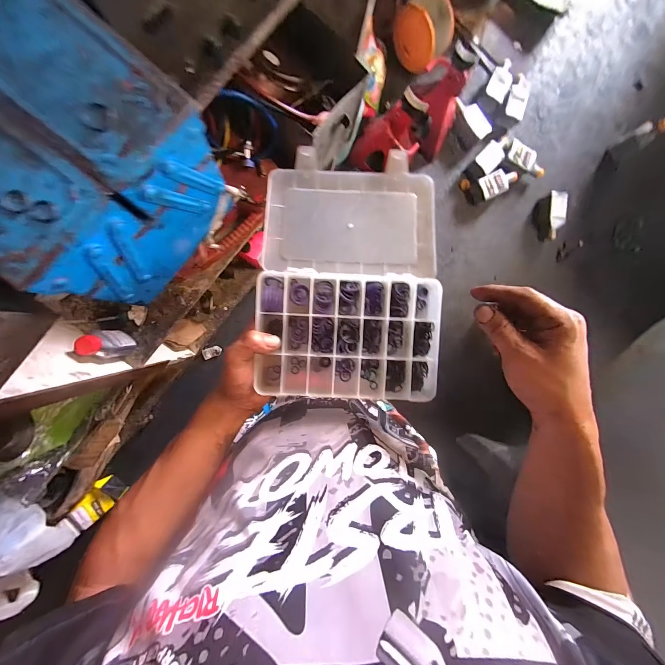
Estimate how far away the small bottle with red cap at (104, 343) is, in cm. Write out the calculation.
Opposite edges: (73, 344), (136, 344)
Actual size ≈ 15.1 cm
Size in pixels = 136 - 73 = 63 px
Focal length ≈ 290 px
Depth = focal length × actual size / size in pixels = 290 × 15.1 / 63 = 69.5 cm
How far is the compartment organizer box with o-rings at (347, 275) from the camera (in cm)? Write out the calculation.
Opposite edges: (394, 149), (392, 399)
Actual size ≈ 28.8 cm
Size in pixels = √((394 - 392)² + (399 - 149)²) = 250 px
Depth = focal length × actual size / size in pixels = 290 × 28.8 / 250 = 33.4 cm
